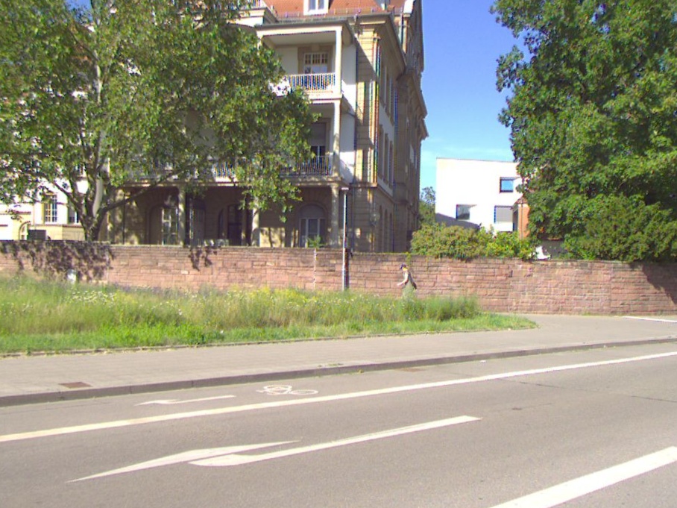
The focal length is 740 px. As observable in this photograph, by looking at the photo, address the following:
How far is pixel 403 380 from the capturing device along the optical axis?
454 inches

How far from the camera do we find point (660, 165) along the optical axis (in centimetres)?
3158

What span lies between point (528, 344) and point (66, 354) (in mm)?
10313

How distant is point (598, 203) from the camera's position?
3467cm

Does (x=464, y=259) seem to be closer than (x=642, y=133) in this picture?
Yes

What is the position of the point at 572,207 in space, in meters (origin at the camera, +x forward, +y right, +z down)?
(35.15, 10.59, -2.04)

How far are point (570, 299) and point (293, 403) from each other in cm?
2514

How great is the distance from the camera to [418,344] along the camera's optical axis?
16027 millimetres

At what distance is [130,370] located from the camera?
10.7 m

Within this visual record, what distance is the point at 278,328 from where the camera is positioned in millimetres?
16820

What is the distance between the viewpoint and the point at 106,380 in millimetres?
9729

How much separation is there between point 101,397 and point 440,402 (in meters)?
4.29

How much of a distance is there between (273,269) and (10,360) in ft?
64.5

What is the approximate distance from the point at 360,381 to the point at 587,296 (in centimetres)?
2340

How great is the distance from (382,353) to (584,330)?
9863 millimetres

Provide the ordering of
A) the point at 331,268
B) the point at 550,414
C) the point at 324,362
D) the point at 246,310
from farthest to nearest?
the point at 331,268 → the point at 246,310 → the point at 324,362 → the point at 550,414

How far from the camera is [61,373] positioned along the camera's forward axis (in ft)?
32.7

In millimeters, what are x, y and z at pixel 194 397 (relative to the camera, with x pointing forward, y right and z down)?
(9306, -1861, 1777)

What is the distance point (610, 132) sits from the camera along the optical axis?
1375 inches

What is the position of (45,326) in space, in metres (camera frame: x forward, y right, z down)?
(13.60, -5.59, 1.32)

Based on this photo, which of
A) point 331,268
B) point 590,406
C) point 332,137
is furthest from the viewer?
point 332,137

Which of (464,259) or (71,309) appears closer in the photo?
(71,309)

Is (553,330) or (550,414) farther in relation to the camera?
(553,330)
